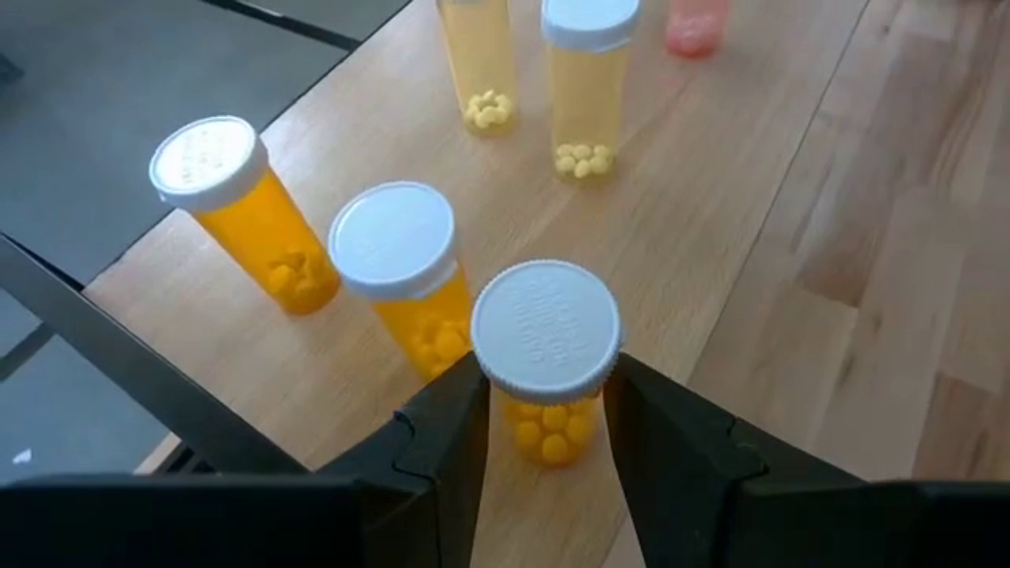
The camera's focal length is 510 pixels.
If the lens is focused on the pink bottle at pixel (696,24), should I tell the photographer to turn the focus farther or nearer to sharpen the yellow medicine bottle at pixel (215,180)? nearer
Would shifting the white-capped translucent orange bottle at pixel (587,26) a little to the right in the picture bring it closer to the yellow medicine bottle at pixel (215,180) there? no
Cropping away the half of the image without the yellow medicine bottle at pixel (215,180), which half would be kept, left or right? left
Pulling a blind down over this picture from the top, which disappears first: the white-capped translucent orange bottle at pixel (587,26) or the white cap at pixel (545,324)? the white-capped translucent orange bottle
